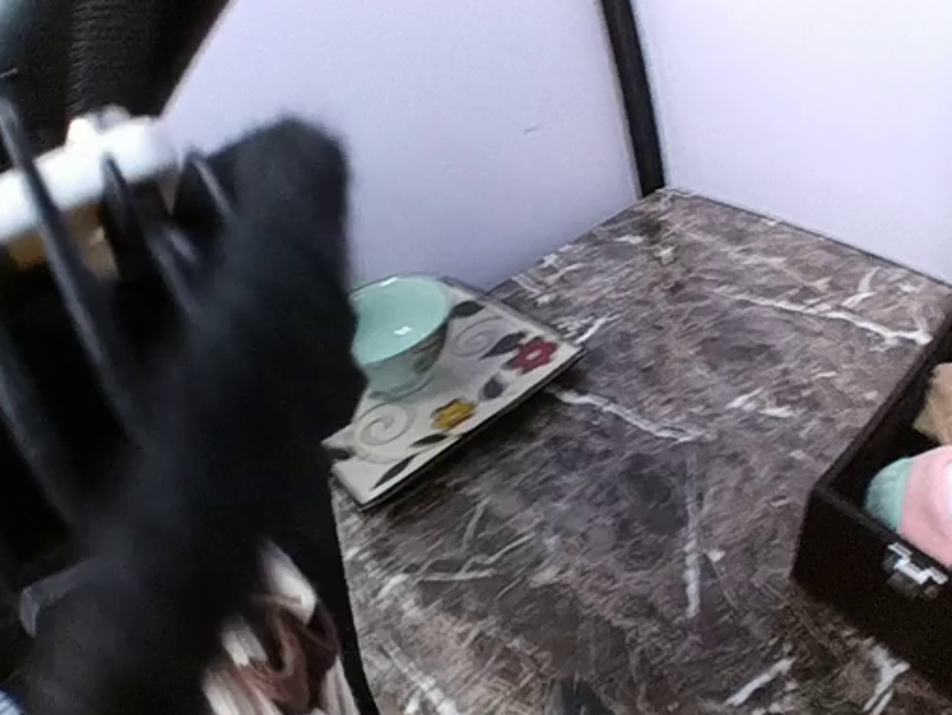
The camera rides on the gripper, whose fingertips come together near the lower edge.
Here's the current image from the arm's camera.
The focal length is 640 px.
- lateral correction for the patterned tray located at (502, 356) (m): right: 0.084
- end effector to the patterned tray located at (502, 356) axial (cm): 41.0
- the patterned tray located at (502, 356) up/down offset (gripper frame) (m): down: 0.113
